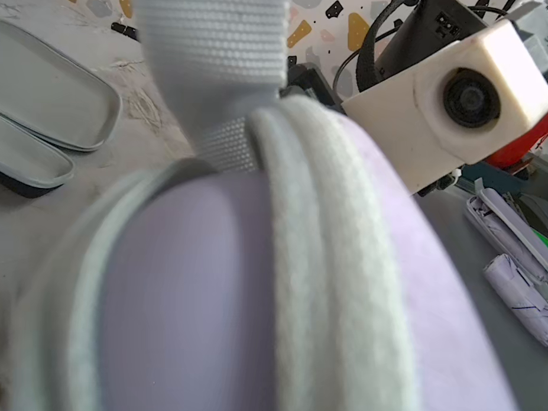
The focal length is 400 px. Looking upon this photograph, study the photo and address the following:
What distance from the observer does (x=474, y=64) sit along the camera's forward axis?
0.414 ft

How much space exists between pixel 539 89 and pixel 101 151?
433 mm

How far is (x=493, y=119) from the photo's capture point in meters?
0.13

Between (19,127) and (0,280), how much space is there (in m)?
0.16

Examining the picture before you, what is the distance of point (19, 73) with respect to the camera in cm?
42.4

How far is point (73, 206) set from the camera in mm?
393

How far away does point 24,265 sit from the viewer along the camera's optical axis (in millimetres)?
341

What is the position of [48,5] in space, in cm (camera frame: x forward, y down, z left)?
(55.5, -26.7, 31.8)

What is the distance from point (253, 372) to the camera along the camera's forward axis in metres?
0.06

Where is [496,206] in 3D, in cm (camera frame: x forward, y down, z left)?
(69.1, 0.0, -39.4)

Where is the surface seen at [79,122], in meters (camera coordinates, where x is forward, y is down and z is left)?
(0.440, -0.086, 0.213)

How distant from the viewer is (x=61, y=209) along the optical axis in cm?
38.6

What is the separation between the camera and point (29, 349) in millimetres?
68

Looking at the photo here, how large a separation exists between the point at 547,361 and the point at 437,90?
0.60 m

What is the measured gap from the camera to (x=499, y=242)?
2.239 feet
